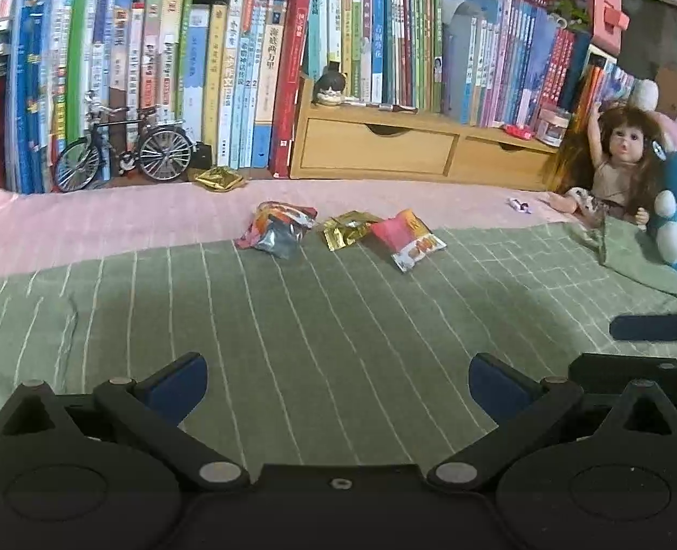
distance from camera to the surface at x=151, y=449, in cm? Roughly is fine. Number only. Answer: 7
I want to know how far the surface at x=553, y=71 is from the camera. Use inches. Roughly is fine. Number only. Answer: 23
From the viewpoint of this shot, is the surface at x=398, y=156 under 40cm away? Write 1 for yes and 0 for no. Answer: 0
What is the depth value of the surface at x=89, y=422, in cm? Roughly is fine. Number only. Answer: 8
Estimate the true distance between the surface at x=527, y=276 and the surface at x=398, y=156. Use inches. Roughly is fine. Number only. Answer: 10
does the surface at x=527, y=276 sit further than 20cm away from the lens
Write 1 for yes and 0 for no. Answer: 1
